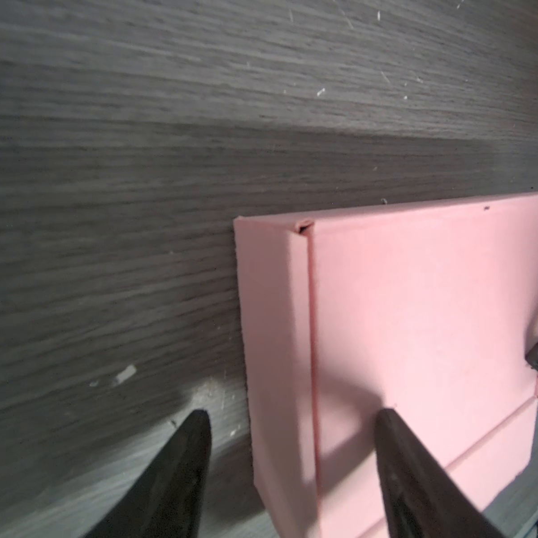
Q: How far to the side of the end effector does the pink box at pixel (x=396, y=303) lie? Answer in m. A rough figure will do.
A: right: 0.03 meters
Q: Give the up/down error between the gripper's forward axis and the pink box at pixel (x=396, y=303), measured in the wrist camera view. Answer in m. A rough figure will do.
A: up: 0.04 meters
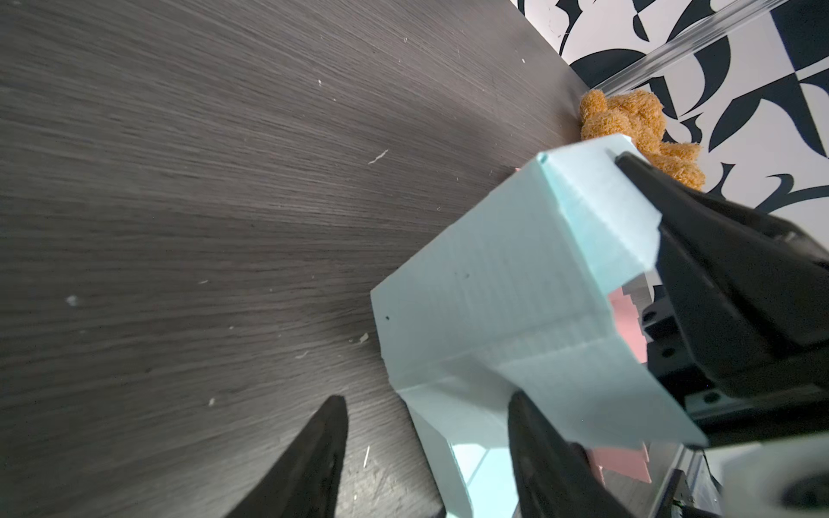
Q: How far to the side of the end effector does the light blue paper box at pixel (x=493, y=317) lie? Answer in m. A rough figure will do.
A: right: 0.02 meters
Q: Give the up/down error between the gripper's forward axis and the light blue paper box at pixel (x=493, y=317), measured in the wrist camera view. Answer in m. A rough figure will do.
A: up: 0.03 meters
